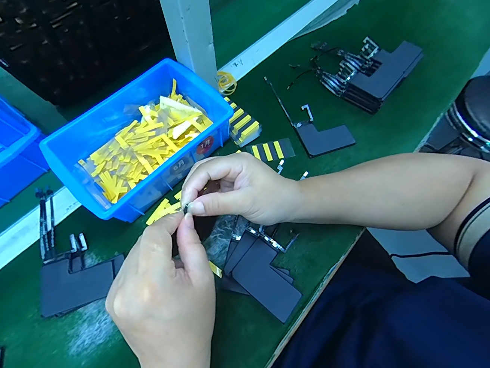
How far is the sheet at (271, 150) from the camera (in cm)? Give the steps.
Opposite edges: (243, 150), (290, 141)
Physical span ≈ 7.2 cm
Span in the image = sqrt((290 - 243)^2 + (150 - 141)^2) = 48 px
Focal length ≈ 220 px
Distance = focal length * physical span / span in the image = 220 * 7.2 / 48 = 33.0 cm
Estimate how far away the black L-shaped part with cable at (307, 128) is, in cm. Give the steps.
Opposite edges: (265, 76), (312, 157)
Physical span ≈ 15.3 cm
Span in the image = sqrt((312 - 265)^2 + (157 - 76)^2) = 94 px
Distance = focal length * physical span / span in the image = 220 * 15.3 / 94 = 35.8 cm
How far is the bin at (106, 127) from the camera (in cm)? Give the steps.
Opposite edges: (72, 195), (215, 88)
Physical span ≈ 24.1 cm
Span in the image = sqrt((215 - 72)^2 + (195 - 88)^2) = 179 px
Distance = focal length * physical span / span in the image = 220 * 24.1 / 179 = 29.6 cm
